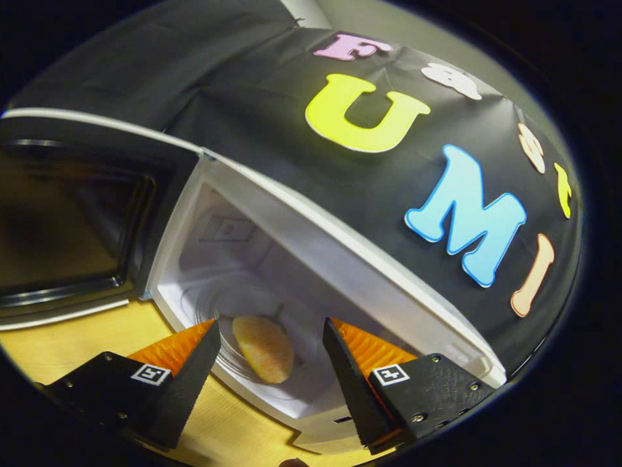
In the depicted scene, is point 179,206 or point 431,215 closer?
point 179,206

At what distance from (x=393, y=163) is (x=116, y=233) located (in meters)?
0.56

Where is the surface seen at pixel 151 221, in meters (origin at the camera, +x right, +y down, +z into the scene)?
(-0.170, -0.016, 0.174)

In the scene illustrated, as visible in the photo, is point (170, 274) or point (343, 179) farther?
point (343, 179)

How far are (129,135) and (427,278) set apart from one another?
0.59m

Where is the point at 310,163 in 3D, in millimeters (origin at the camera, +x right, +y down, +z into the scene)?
(3, -211, 528)

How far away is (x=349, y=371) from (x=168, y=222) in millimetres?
238

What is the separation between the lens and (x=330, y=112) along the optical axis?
0.49m

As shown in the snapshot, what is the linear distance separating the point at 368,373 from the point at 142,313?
0.955 ft

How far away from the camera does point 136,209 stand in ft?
0.48

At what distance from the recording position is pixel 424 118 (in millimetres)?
446

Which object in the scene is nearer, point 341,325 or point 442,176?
point 341,325

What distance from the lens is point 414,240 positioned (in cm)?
46.2

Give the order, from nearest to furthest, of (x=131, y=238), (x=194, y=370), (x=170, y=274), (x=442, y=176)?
(x=194, y=370) < (x=131, y=238) < (x=170, y=274) < (x=442, y=176)

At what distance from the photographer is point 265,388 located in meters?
0.19

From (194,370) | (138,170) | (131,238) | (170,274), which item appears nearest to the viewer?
(194,370)

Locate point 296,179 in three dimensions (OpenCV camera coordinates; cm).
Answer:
(-3.5, -16.4, 53.6)

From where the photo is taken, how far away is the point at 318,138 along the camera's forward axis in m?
0.52

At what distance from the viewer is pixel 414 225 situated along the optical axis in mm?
459

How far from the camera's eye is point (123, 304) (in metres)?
0.18

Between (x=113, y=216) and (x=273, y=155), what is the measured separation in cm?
49.5

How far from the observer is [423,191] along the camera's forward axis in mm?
456

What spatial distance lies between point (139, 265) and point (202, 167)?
161mm
